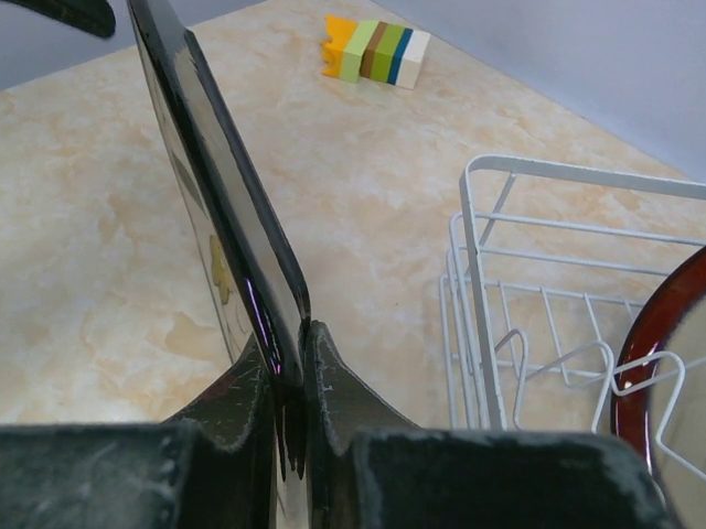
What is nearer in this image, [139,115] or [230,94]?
[139,115]

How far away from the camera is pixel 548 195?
44.0cm

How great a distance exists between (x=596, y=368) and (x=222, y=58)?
17.61 inches

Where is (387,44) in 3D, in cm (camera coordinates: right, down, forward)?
(3.5, -22.7, 49.8)

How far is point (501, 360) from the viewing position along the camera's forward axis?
32.6 centimetres

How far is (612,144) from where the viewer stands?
50.3cm

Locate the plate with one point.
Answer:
(221, 187)

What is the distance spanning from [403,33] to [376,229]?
0.258 metres

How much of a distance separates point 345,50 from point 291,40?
9.3 centimetres

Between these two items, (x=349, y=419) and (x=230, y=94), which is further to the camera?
(x=230, y=94)

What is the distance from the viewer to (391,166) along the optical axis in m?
0.430

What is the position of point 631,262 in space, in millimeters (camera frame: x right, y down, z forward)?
(224, -1, 406)

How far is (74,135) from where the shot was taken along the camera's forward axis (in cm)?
39.3

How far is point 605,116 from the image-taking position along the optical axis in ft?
1.768

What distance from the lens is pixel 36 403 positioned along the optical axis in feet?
0.845

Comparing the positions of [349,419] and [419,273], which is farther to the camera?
[419,273]

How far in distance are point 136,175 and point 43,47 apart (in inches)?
9.05

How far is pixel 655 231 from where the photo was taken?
434 millimetres
